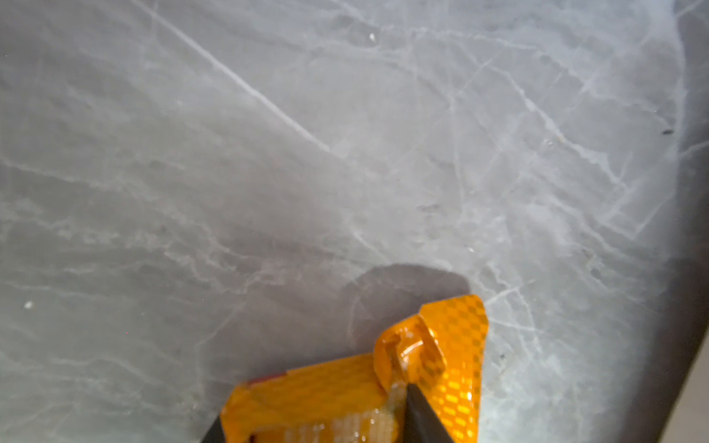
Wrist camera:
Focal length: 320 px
(1) Please report the distance between the lens and the spot at pixel column 148, row 110.
Solution: roughly 80 mm
(2) Please tell me the depth of the spot at pixel column 398, row 274 as seen from the camera.
Solution: roughly 101 mm
(3) Between the spot at pixel column 527, row 274 and the spot at pixel column 280, row 176, what's closest to the camera?
Solution: the spot at pixel column 280, row 176
(4) Estimate how far the spot at pixel column 329, row 80 lies from the spot at pixel column 148, row 110 in the physical scene.
Solution: roughly 49 mm
(5) The spot at pixel column 92, row 208 and the spot at pixel column 671, row 275: which of them is farther from the lens?
Solution: the spot at pixel column 671, row 275
(6) Given 40 mm, is the spot at pixel column 329, row 80 nearer the camera than that?
Solution: no
(7) What distance is there between the spot at pixel column 527, row 274 and the spot at pixel column 671, row 275?
Solution: roughly 53 mm
